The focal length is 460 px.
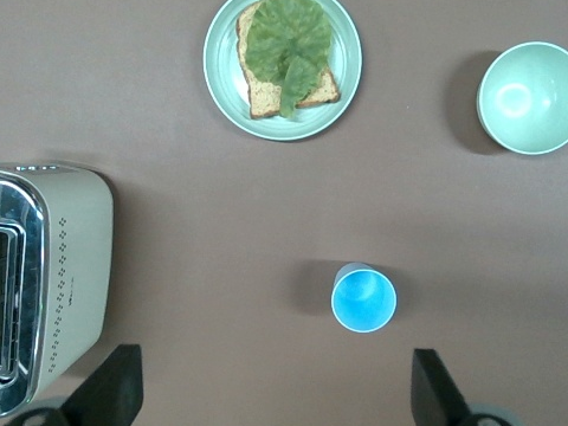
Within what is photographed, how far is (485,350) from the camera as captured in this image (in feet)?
2.072

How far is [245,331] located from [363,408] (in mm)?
201

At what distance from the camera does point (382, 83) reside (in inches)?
23.36

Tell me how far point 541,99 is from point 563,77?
37mm

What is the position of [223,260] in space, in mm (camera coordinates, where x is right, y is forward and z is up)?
(-82, 631, -65)

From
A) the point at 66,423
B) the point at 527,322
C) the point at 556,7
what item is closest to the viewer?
the point at 66,423

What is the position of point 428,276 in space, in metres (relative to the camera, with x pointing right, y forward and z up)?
(0.199, 0.622, -0.087)

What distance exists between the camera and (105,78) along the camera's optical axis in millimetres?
608

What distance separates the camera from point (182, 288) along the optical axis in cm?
63.8

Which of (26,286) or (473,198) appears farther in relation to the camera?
(473,198)

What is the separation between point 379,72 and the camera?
1.942 ft

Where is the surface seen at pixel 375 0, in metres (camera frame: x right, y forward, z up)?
(0.119, 0.581, 0.276)

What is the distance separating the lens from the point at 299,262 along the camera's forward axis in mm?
627

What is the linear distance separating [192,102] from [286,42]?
0.147 m

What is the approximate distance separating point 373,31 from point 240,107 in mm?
199

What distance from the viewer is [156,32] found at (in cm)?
59.8

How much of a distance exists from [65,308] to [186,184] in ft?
0.685

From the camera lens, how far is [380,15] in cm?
58.3

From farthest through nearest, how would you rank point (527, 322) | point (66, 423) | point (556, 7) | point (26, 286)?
point (527, 322) → point (556, 7) → point (26, 286) → point (66, 423)

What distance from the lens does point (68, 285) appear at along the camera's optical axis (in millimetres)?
509

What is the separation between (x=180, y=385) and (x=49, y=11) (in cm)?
53.2

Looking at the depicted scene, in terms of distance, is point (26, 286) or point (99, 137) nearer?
point (26, 286)
